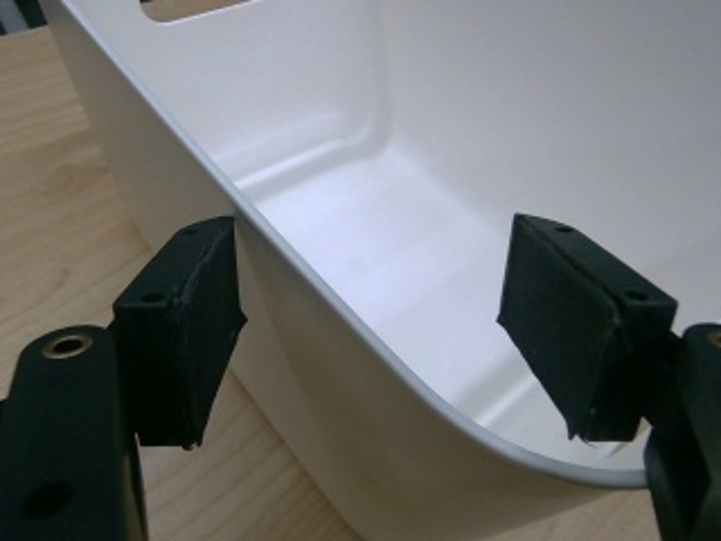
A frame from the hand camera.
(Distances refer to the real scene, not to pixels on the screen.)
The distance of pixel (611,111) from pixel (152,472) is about 0.261 m.
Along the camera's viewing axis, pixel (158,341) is 0.072 m out.
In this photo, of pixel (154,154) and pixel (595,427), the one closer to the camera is pixel (595,427).
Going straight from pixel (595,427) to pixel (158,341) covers 0.071 m.
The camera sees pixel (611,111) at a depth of 0.236 m.
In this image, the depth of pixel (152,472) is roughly 0.194 m.
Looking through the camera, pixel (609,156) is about 0.243 m away.
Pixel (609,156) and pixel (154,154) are 0.209 m apart.
